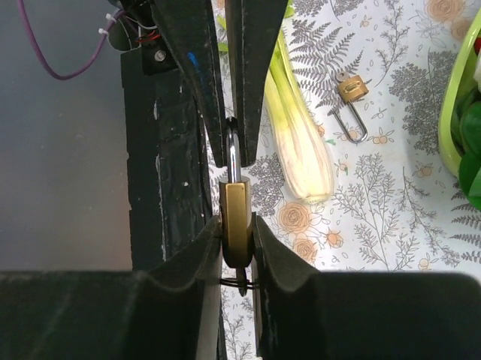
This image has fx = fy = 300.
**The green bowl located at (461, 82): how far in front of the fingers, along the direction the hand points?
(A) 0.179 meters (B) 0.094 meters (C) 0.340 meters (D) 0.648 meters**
A

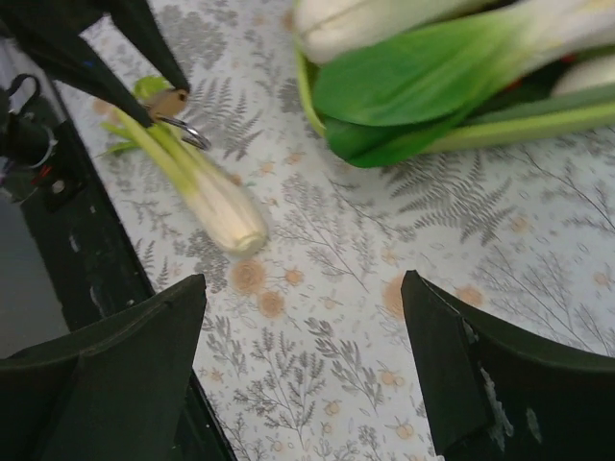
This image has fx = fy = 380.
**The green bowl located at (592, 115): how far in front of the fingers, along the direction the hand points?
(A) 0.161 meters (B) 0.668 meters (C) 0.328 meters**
A

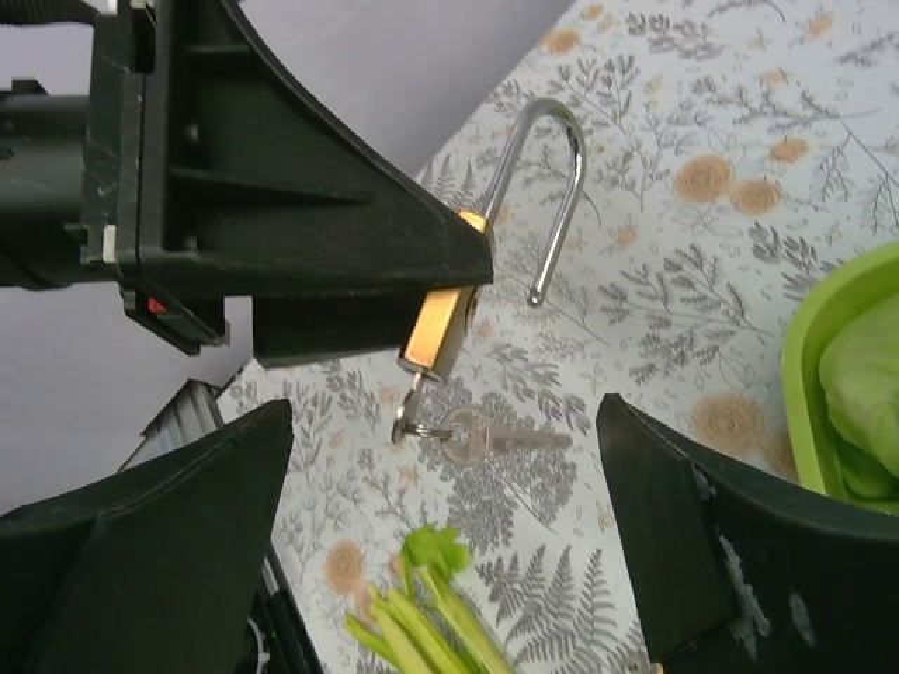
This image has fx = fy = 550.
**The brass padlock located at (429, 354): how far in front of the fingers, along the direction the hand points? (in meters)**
0.010 meters

